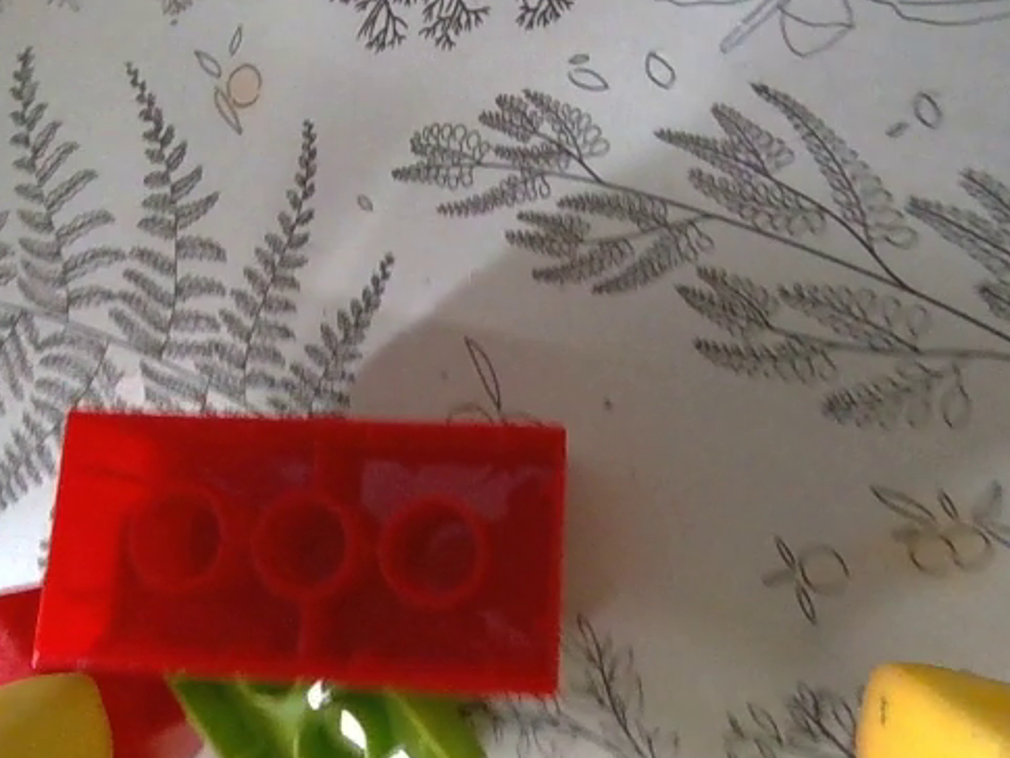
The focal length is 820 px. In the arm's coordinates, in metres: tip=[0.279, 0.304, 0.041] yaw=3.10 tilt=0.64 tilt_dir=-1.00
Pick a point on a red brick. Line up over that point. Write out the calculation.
Red brick: pixel (303, 552)
Spot straight below the gripper: (487, 709)
Offset right in the image ≈ -0.023 m
Offset up in the image ≈ 0.018 m
Image right, in the arm's axes = (cos(yaw), sin(yaw)) = (cos(3.10), sin(3.10)) = (-0.999, 0.042)
Image up, in the arm's axes = (-sin(yaw), cos(yaw)) = (-0.042, -0.999)
Move = offset right · image right + offset up · image up = -0.023 · (-0.999, 0.042) + 0.018 · (-0.042, -0.999) = (0.022, -0.019) m
Target = tip + move = (0.279, 0.304) + (0.022, -0.019) = (0.301, 0.285) m
Distance to move = √(0.022² + (-0.019)²) = 0.029 m
Lined up before the move (within 0.02 m)? 0.029 ≥ 0.02, so no
